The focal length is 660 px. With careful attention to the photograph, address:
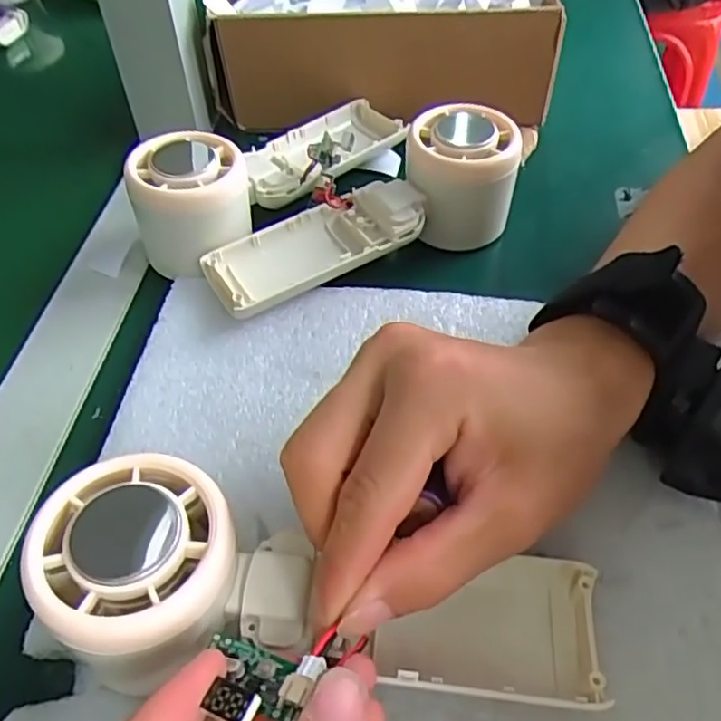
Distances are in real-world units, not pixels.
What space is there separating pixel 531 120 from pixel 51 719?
392mm

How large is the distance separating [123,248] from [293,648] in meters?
0.24

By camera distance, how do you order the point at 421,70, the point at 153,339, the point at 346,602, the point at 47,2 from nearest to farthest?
the point at 346,602 < the point at 153,339 < the point at 421,70 < the point at 47,2

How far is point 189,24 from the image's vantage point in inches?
14.78

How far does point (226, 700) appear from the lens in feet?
0.52

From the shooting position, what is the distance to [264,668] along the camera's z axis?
173 millimetres

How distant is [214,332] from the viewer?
0.990ft

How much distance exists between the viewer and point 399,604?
17.8cm

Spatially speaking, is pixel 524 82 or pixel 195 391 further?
pixel 524 82

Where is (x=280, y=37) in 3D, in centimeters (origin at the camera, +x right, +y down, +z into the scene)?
(-4.6, -18.3, 37.5)

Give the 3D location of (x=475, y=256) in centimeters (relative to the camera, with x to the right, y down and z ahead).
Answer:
(6.1, -5.5, 34.8)

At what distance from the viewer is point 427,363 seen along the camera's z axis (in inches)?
6.96

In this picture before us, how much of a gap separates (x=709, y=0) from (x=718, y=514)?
54.50 inches

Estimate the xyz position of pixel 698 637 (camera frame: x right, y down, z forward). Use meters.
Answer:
(0.110, 0.090, 0.215)

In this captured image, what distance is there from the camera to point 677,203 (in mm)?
293

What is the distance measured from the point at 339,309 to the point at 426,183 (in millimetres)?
76

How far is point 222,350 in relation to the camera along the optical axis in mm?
294

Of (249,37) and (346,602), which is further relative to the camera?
(249,37)

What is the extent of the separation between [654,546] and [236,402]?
0.17 metres

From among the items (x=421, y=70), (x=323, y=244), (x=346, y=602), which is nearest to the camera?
(x=346, y=602)

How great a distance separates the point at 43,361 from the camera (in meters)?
0.30

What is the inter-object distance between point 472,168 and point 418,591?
0.20 metres

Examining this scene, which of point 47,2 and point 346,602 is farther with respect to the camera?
point 47,2
